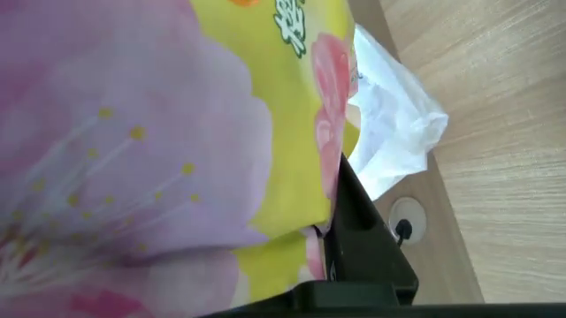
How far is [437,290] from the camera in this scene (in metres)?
0.365

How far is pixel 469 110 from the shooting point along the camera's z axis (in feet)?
1.062

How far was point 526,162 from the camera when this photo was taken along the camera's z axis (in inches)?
11.32

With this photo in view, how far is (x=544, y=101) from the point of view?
10.27 inches

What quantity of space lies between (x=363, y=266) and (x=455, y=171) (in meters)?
0.346

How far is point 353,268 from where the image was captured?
7.3cm

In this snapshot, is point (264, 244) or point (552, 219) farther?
point (552, 219)

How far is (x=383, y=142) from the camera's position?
0.667 ft

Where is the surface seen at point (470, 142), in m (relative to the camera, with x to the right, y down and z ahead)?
(0.219, -0.020, 0.331)

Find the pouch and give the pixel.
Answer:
[177, 132]

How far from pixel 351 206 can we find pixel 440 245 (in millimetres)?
354

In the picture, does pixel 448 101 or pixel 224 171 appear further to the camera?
pixel 448 101

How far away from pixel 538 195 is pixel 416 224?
12.6 centimetres

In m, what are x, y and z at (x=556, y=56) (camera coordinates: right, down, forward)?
(0.236, -0.088, 0.245)

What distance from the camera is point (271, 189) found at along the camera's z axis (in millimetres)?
68

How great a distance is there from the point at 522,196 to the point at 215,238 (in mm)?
357

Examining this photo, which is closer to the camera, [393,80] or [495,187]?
[393,80]

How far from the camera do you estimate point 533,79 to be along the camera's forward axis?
0.865 feet

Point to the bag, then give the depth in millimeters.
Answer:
(388, 124), 206 millimeters
